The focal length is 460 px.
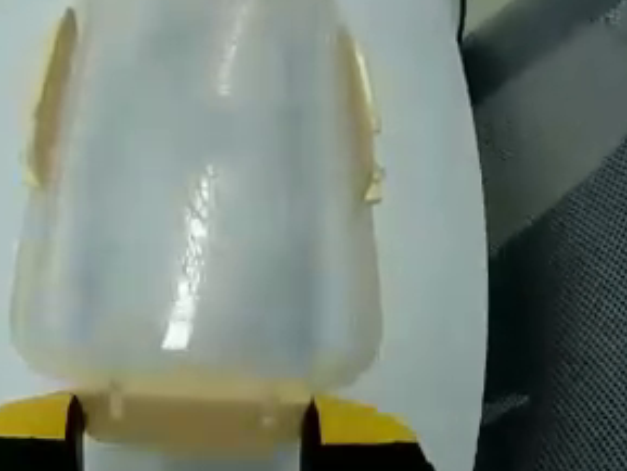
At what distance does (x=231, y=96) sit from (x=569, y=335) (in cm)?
24.4

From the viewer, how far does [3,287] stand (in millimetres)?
181

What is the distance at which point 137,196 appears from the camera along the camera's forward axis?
0.567ft

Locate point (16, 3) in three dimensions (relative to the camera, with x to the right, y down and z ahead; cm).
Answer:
(-19.4, -15.7, 23.3)

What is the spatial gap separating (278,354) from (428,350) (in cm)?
9.0

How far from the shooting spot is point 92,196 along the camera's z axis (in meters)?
0.17

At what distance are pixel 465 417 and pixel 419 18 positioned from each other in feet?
0.87

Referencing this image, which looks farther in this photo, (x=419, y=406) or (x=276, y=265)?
(x=419, y=406)

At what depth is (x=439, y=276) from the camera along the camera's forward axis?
242 millimetres

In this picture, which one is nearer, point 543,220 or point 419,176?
point 419,176

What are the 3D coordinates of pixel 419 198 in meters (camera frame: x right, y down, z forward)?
(0.060, -0.019, 0.255)

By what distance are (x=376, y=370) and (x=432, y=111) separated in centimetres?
16.0

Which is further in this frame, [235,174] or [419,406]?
[419,406]

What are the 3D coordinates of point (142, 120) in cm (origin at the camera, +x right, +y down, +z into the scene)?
(-7.2, -4.9, 18.2)

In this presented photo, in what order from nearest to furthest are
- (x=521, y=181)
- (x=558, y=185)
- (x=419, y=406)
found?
1. (x=419, y=406)
2. (x=558, y=185)
3. (x=521, y=181)

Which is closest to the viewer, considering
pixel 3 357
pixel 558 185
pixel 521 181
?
pixel 3 357

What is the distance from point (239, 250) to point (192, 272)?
0.02 meters

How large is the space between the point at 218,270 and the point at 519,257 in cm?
22.3

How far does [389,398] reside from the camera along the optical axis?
0.702 feet

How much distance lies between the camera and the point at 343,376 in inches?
7.75

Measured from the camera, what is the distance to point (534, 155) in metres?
0.30

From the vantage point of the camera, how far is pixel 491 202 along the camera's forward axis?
330 mm

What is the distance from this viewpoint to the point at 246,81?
200 millimetres
